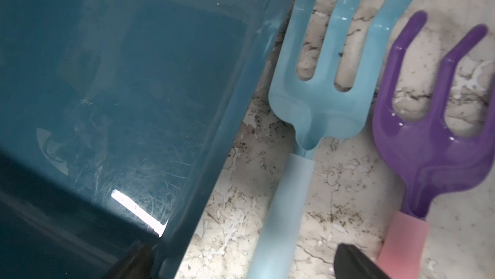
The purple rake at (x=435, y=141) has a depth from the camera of 13.7 cm.
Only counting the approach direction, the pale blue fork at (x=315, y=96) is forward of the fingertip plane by 8.0 cm.
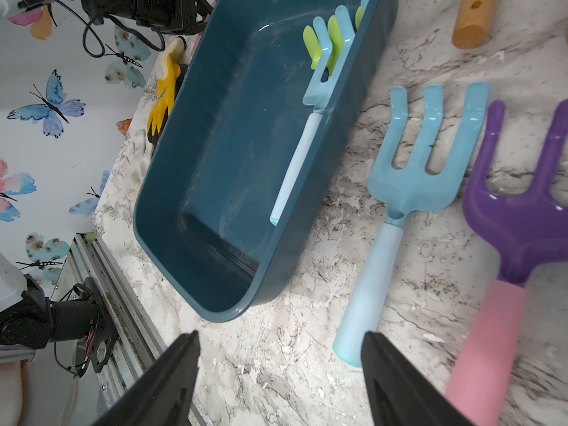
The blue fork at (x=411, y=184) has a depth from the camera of 19.1 cm.
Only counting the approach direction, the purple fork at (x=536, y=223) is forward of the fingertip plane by 6.6 cm.
